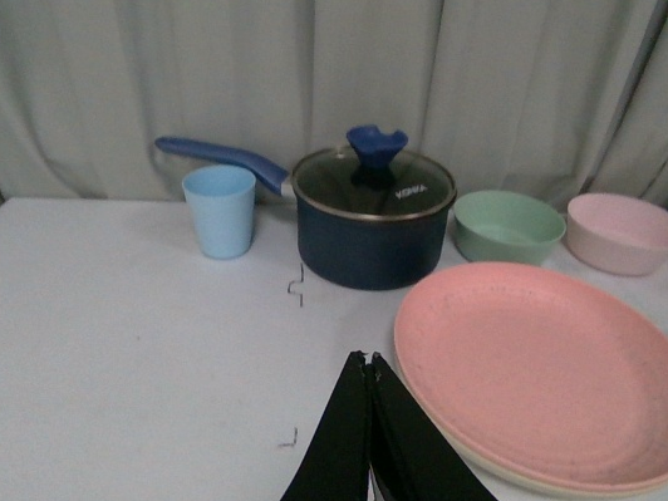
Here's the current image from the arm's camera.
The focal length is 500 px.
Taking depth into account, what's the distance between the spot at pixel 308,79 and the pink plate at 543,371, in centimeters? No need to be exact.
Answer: approximately 37 centimeters
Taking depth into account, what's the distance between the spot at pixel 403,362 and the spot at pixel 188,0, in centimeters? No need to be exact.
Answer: approximately 40 centimeters
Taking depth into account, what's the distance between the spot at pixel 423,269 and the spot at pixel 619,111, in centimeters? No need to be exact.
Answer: approximately 30 centimeters
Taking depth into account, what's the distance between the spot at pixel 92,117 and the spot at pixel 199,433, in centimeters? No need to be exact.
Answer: approximately 39 centimeters
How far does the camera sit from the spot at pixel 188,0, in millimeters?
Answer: approximately 483 millimeters
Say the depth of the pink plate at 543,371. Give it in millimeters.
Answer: approximately 418 millimeters
